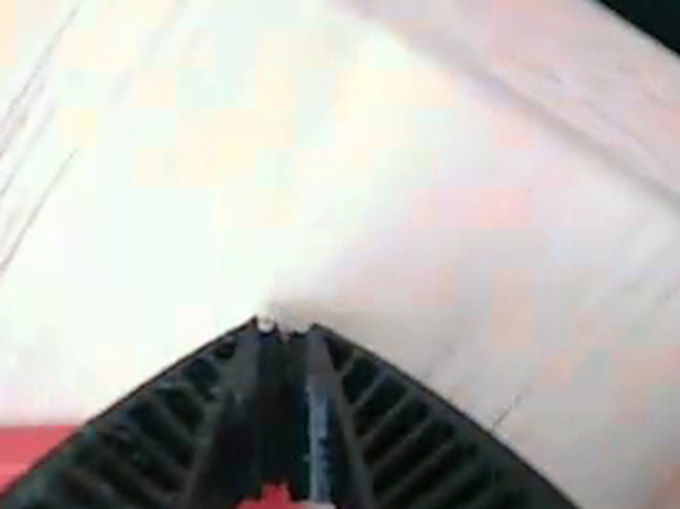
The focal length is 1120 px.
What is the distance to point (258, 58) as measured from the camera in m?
0.12

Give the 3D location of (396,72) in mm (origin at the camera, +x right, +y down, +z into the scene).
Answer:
(6, -19, 117)

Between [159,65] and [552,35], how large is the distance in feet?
0.14

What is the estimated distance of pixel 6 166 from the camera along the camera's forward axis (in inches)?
4.83

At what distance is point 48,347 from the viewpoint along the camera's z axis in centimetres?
13.0

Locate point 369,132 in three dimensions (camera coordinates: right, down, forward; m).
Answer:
(0.003, -0.013, 0.120)

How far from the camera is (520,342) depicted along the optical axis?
0.13m

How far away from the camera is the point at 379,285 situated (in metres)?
0.13

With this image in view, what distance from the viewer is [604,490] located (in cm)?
13.4

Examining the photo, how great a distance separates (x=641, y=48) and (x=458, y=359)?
0.04 meters

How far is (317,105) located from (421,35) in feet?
0.04

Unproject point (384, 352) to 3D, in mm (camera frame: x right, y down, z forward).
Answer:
(5, 11, 129)

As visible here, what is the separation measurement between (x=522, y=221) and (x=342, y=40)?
0.03m

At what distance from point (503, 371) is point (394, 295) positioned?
0.02 metres

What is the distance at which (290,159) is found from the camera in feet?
0.40

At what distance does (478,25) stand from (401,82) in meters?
0.01

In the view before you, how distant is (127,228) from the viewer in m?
0.12

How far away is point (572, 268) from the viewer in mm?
124
